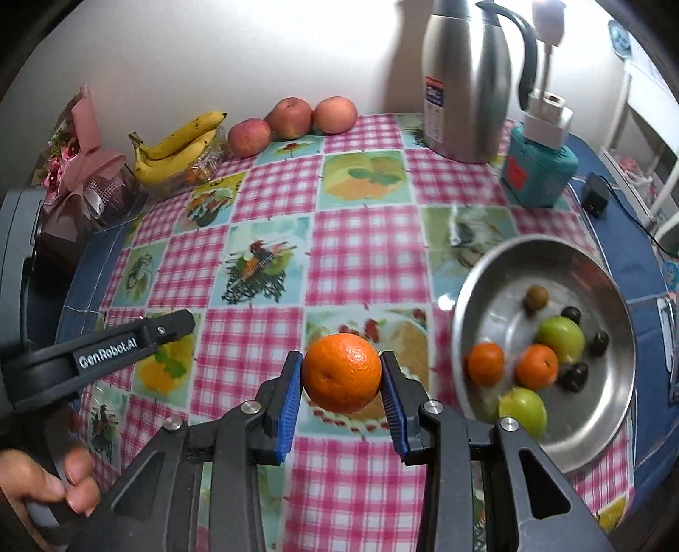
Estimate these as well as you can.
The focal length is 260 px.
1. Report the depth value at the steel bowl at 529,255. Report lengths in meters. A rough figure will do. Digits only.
0.21
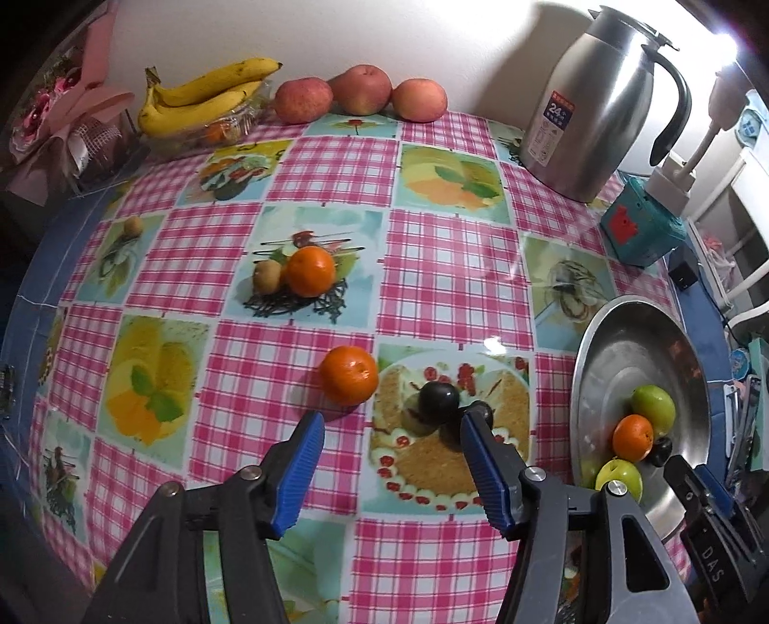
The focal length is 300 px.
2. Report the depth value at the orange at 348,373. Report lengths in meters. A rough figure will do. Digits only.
0.17
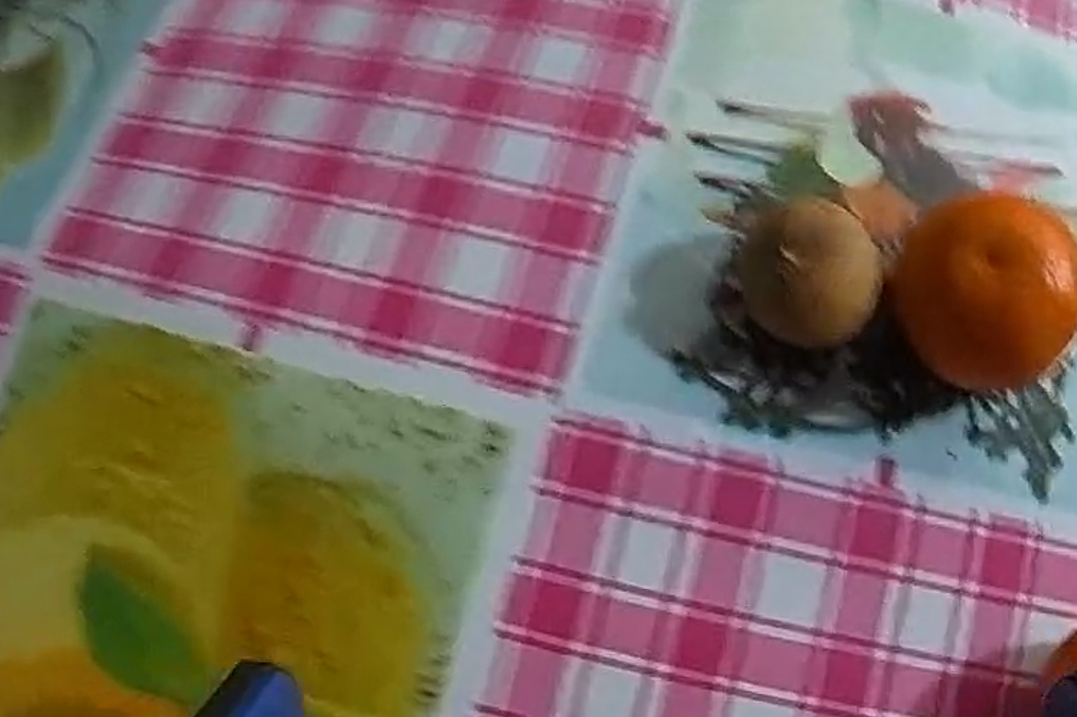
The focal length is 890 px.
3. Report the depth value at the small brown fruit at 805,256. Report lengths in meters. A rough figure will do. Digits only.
0.15
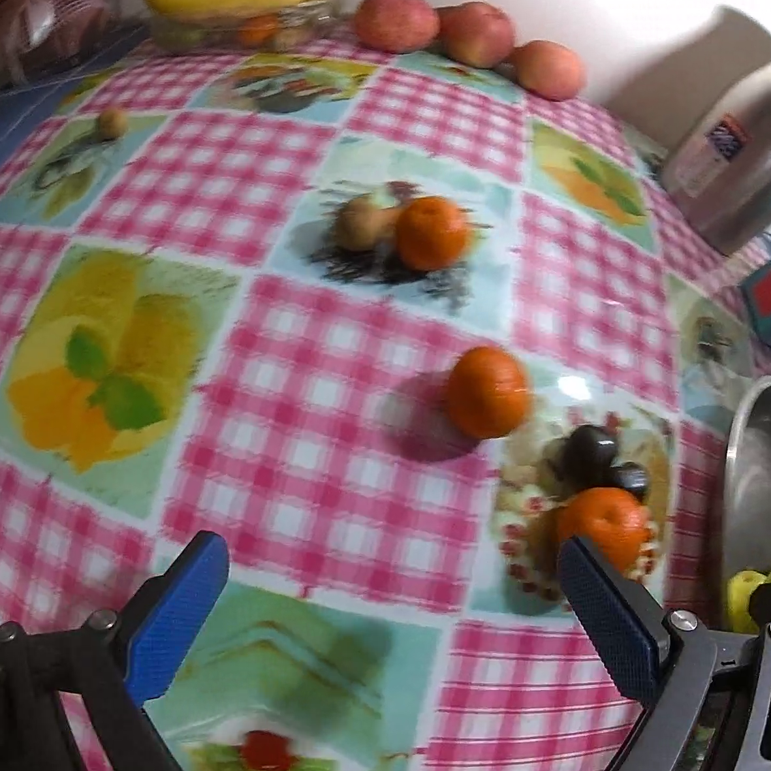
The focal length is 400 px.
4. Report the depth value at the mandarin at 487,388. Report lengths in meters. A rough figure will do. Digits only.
0.14
